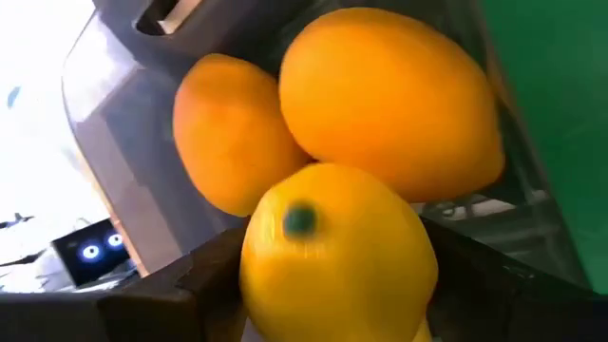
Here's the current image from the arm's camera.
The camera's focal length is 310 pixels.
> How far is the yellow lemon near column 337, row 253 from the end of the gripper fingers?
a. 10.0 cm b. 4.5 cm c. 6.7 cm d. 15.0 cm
b
